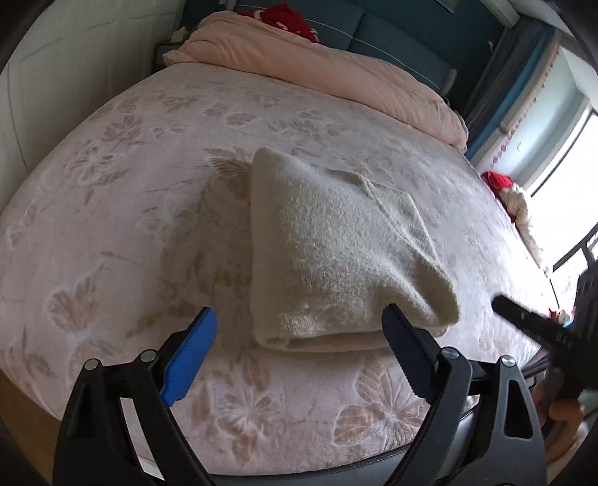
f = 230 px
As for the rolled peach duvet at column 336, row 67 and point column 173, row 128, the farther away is the rolled peach duvet at column 336, row 67.
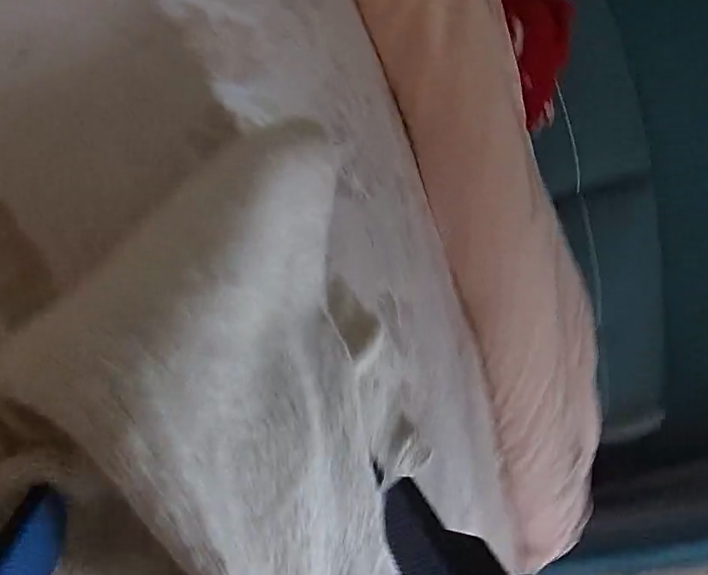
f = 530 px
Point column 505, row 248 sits 772 millimeters from the camera.
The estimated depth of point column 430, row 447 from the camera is 467 millimeters.
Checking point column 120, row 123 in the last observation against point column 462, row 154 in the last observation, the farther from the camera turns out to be point column 462, row 154 in the last observation.
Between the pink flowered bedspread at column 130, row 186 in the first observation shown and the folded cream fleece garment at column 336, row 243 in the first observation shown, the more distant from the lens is the pink flowered bedspread.
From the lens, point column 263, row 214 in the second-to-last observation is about 225 millimeters away.
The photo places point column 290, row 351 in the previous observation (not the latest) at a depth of 193 millimeters.
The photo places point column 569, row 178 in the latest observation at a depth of 1532 millimeters.
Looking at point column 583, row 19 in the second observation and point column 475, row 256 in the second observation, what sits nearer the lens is point column 475, row 256 in the second observation.
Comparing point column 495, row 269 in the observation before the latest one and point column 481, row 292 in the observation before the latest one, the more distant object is point column 495, row 269 in the observation before the latest one.
